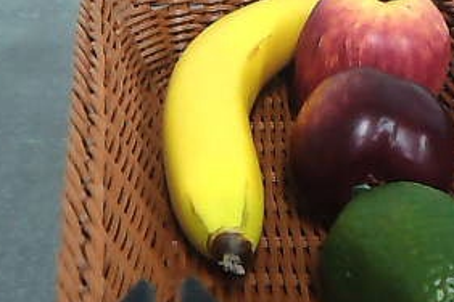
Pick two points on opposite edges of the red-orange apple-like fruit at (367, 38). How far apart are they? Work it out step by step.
True size ~ 6.8 cm
Edges: (298, 42), (449, 34)
Size in pixels = sqrt((449 - 298)**2 + (42 - 34)**2) = 151 px
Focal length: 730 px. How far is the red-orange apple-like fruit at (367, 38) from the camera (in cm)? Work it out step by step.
Depth = focal length * true size / size in pixels = 730 * 6.8 / 151 = 32.9 cm
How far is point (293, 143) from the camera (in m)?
0.298
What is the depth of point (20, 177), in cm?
34.9
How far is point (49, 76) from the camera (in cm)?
43.3
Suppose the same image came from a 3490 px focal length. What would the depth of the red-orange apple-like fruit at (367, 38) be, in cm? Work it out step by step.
Depth = focal length * true size / size in pixels = 3490 * 6.8 / 151 = 157.2 cm
